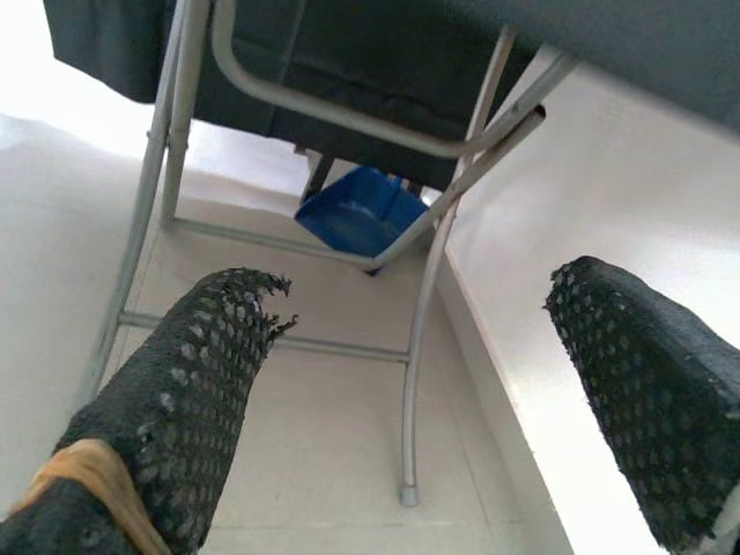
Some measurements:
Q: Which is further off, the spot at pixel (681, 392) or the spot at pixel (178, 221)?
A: The spot at pixel (178, 221).
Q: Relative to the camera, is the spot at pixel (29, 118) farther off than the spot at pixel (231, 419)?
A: Yes.
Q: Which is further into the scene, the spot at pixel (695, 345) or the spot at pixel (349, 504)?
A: The spot at pixel (349, 504).
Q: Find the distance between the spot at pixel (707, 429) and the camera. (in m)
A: About 0.060 m.
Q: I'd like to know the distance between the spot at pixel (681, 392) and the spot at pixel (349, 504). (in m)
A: About 0.820 m.
